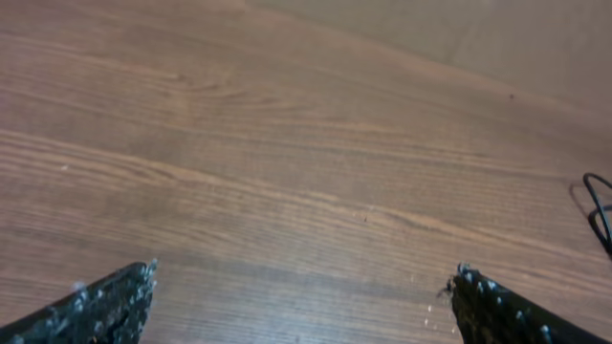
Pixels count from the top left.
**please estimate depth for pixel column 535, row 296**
253 mm

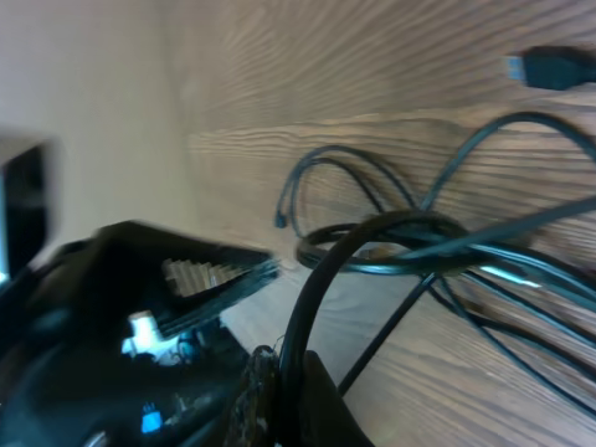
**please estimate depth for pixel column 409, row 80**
252 mm

